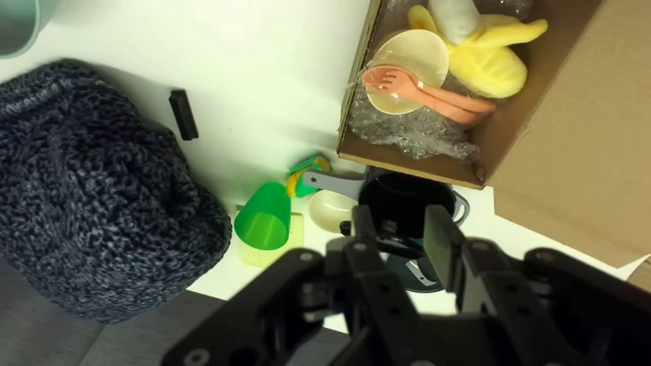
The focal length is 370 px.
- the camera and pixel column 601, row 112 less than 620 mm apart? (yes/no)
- Yes
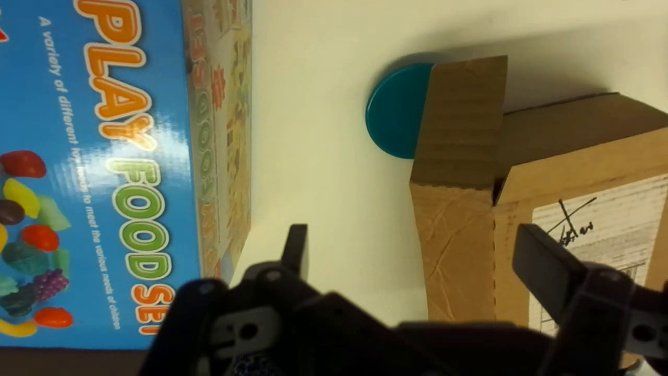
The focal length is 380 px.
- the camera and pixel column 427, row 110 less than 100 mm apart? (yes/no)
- No
